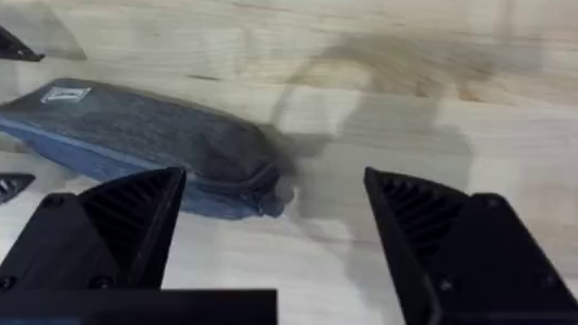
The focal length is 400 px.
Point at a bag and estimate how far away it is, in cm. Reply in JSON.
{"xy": [141, 148], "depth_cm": 29.4}
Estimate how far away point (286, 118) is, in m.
0.351
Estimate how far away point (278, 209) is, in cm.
34.9
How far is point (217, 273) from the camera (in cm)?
38.0
